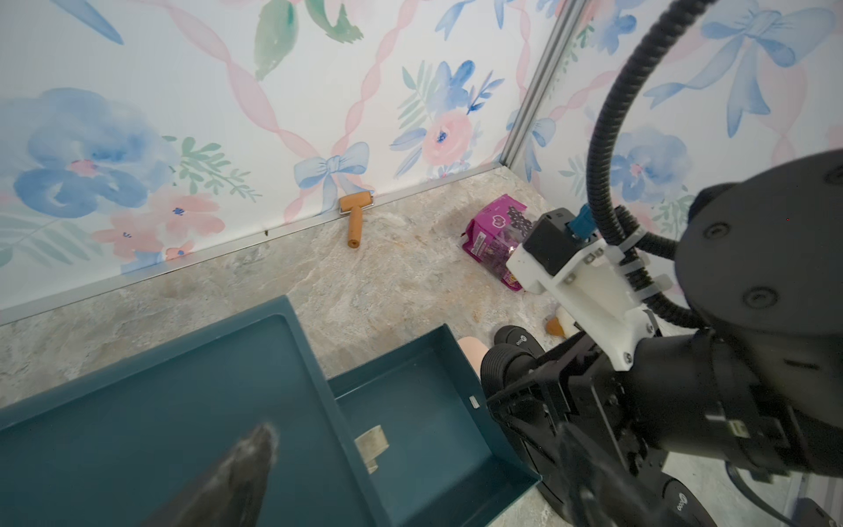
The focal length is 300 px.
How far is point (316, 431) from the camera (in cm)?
14.7
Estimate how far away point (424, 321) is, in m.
0.452
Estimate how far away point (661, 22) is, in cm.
9.6
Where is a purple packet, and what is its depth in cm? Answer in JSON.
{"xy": [498, 227], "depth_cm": 51.3}
